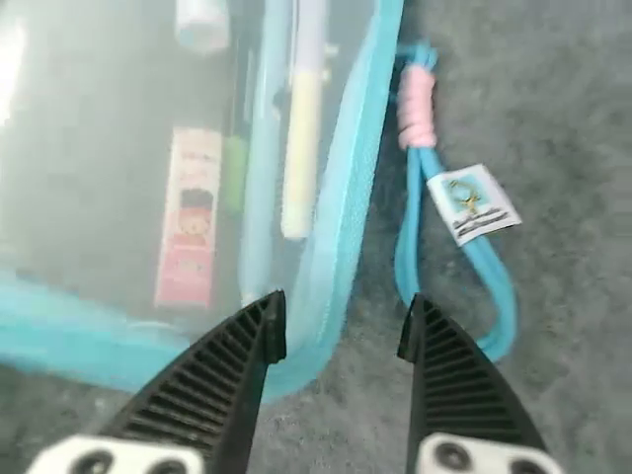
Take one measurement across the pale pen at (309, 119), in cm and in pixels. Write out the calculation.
Physical span ≈ 1.3 cm
Edges: (290, 118), (321, 121)
Span in the image = √((321 − 290)² + (121 − 118)²) = 31 px
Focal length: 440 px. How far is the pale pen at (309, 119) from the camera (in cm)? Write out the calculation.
Distance from the camera = focal length × physical span / span in the image = 440 × 1.3 / 31 = 18.5 cm
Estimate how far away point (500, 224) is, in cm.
18.2
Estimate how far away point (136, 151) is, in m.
0.18
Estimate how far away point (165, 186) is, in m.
0.18
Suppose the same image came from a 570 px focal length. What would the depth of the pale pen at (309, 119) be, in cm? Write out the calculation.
Distance from the camera = focal length × physical span / span in the image = 570 × 1.3 / 31 = 23.9 cm
